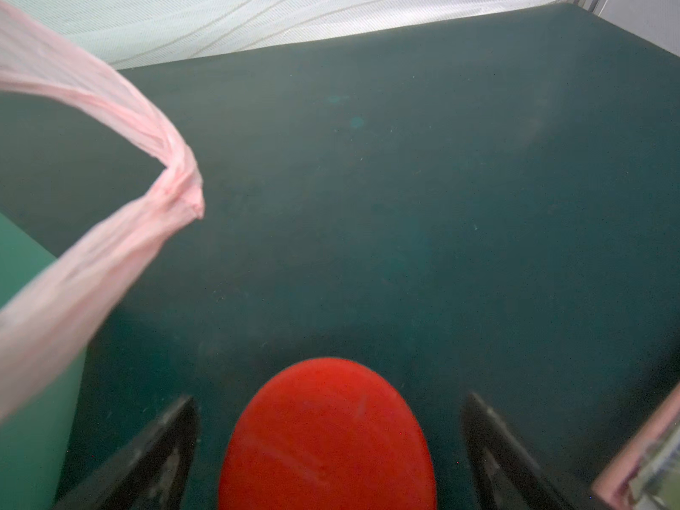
[INFO] the pink tray near (x=658, y=419) left/right from fingers: 11.7cm to the right
